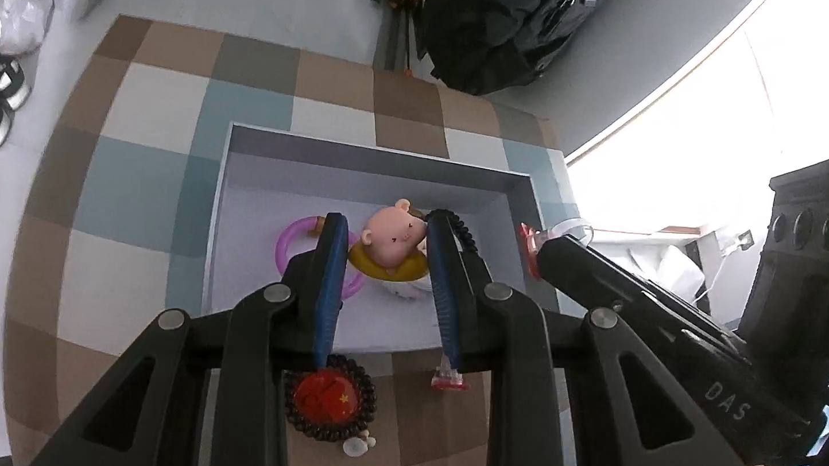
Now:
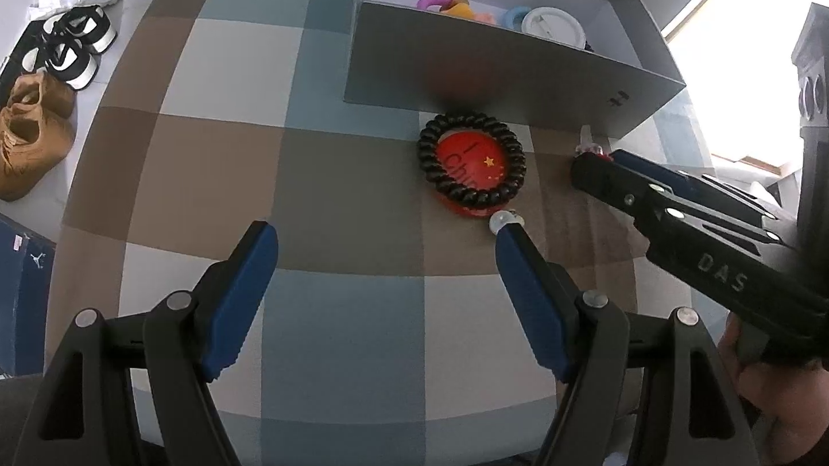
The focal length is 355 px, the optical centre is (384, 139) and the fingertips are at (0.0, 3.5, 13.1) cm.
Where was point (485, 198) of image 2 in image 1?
[337, 435]
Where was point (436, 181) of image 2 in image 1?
[294, 423]
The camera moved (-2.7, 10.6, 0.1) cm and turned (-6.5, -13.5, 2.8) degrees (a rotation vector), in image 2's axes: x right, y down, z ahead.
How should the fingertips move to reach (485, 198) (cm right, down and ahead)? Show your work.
Match in image 1: (337, 435)
Lens distortion: too large to triangulate
Depth ≈ 14.3 cm
Right of the camera ≈ 4.3 cm
Down from the camera ≈ 2.5 cm
From the fingertips = (right, down, depth) − fingertips = (4.3, 2.5, 14.3) − (0.0, 3.5, 13.1) = (4.3, -1.0, 1.2) cm
If I closed now, would that point be between the fingertips? maybe
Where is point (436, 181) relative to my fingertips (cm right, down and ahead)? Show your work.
Match in image 1: (294, 423)
Lens distortion: too large to triangulate
Depth ≈ 14.8 cm
Right of the camera = (x − centre x) × depth ÷ focal length = (436 − 384) × 14.8 ÷ 355 = 2.2 cm
Down from the camera = (y − centre y) × depth ÷ focal length = (181 − 139) × 14.8 ÷ 355 = 1.8 cm
From the fingertips = (right, down, depth) − fingertips = (2.2, 1.8, 14.8) − (0.0, 3.5, 13.1) = (2.2, -1.7, 1.7) cm
If I closed now, would that point be between the fingertips? no
